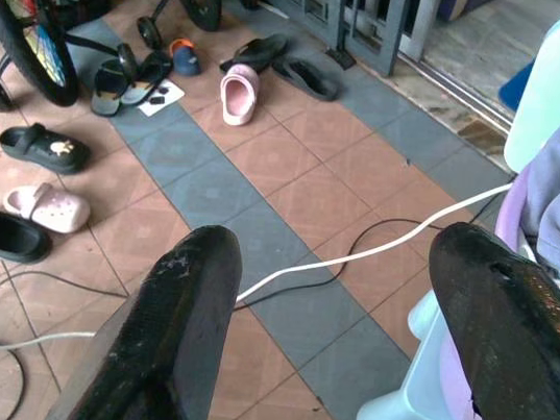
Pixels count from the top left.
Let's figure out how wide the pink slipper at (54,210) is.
0.088 m or so.
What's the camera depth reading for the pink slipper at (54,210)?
Roughly 0.939 m from the viewpoint.
